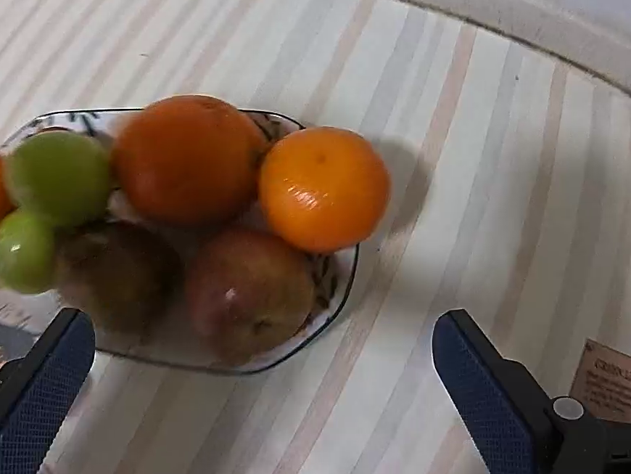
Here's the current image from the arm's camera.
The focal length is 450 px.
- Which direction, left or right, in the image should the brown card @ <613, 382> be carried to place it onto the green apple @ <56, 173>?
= left
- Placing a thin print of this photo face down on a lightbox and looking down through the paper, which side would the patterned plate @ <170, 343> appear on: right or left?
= right
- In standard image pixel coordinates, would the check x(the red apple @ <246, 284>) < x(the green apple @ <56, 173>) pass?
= no
